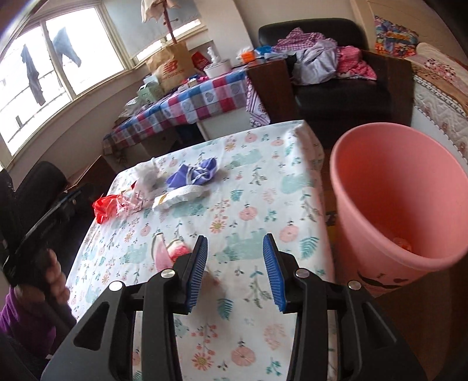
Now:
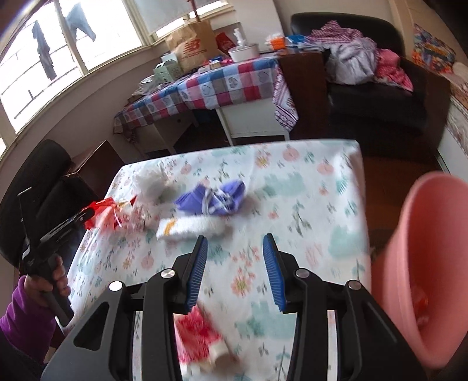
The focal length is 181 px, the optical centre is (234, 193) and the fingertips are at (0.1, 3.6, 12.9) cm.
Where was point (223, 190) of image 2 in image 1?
[201, 166]
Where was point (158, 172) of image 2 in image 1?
[151, 166]
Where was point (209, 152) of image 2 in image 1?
[190, 147]
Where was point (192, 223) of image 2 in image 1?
[179, 191]
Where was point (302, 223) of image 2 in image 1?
[260, 178]
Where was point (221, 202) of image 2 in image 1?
[200, 174]
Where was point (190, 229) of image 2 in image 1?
[178, 195]
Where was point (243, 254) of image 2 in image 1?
[218, 206]
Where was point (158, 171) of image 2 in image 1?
[151, 165]
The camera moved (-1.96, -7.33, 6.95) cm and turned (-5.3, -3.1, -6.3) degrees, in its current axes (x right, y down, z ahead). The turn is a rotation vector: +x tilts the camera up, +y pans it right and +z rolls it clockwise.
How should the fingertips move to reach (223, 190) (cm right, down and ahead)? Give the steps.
In image 1: (201, 166)
Lens distortion: small
With the camera's turn undone = (201, 166) rotated by (5.3, 3.1, 6.3) degrees = (215, 146)
Disparity in y = 146 - 190 = -44 px
Pixels from centre = 146 - 193 = -47 px
Depth = (focal length * move down - pixels from centre * move ahead) / disparity = (181 * (-7.33) - (-47) * 6.95) / (-44) = (-1326.73 - (-326.65)) / (-44) = -1000.08 / (-44) = 22.7 cm
Right of the camera = (x - centre x) * depth / focal length = (223 - 234) * 22.7 / 181 = -1.4 cm
Down from the camera = (y - centre y) * depth / focal length = (190 - 193) * 22.7 / 181 = -0.4 cm
From the fingertips = (right, down, depth) - fingertips = (-1.4, -0.4, 22.7) - (0.1, 3.6, 12.9) = (-1.5, -4.0, 9.8) cm
Between the fingers? no
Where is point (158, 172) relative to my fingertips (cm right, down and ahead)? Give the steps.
In image 1: (151, 166)
Lens distortion: too large to triangulate
Depth ~ 27.8 cm
Right of the camera ~ -12.6 cm
Down from the camera ~ -3.4 cm
From the fingertips = (right, down, depth) - fingertips = (-12.6, -3.4, 27.8) - (0.1, 3.6, 12.9) = (-12.7, -7.0, 14.9) cm
Between the fingers? no
